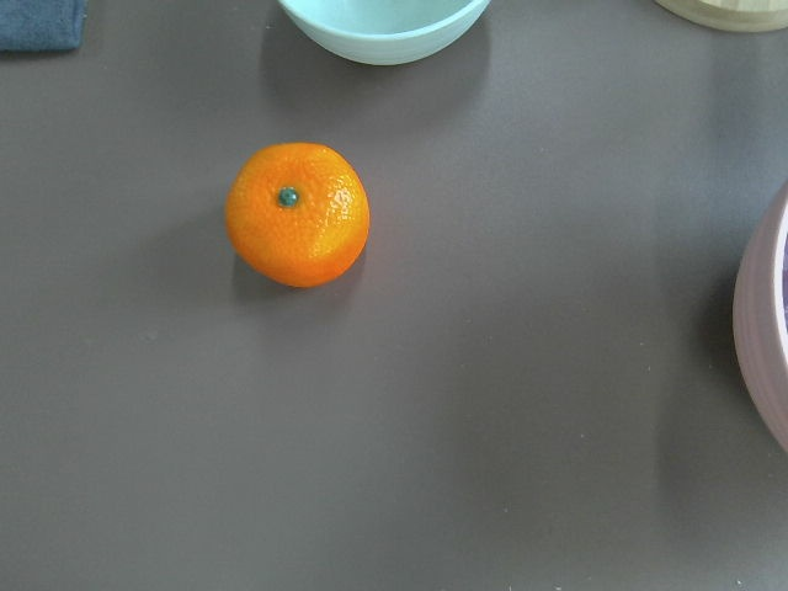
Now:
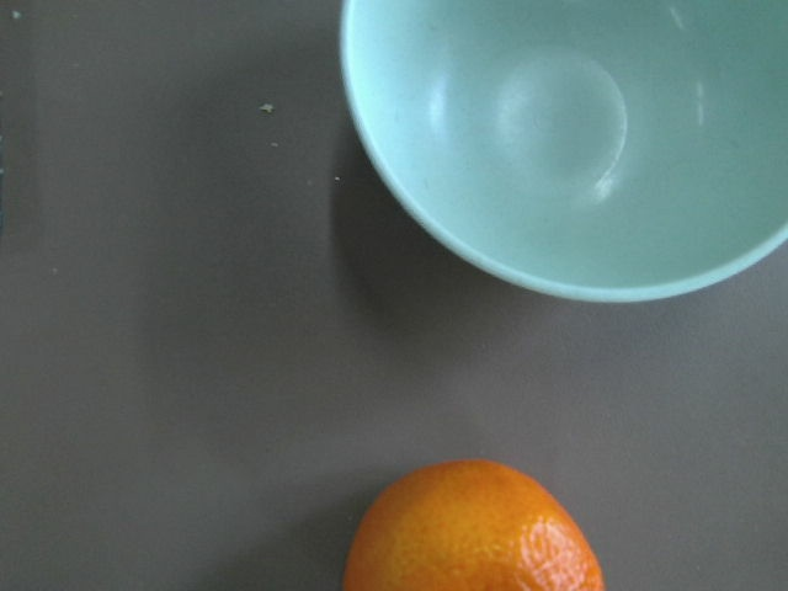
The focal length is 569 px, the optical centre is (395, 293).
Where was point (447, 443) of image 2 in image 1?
hidden
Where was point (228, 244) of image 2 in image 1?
[202, 57]
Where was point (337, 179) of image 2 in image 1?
[268, 27]
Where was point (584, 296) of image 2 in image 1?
[356, 35]
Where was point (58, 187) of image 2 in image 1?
[114, 24]
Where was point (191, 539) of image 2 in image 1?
[157, 211]
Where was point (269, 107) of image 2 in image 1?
out of view
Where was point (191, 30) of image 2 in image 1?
out of view
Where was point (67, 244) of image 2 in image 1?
[113, 53]
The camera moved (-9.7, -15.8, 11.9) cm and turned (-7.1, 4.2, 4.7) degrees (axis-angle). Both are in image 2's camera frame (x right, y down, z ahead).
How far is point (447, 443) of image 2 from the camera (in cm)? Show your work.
In image 1: hidden, so can't triangulate
Estimated depth ≈ 19.5 cm
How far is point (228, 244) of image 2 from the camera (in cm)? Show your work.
In image 1: (202, 57)
Lens distortion: small
Corrected for the turn = (202, 57) rotated by (7.1, -4.2, -4.7) degrees = (117, -19)
Disparity in y = -19 − 244 = -263 px
Pixels from centre = -19 − 293 = -312 px
Depth = (focal length × move down − pixels from centre × move ahead) / disparity = (569 × (-15.8) − (-312) × 11.9) / (-263) = (-8990.2 − (-3712.8)) / (-263) = -5277.4 / (-263) = 20.1 cm
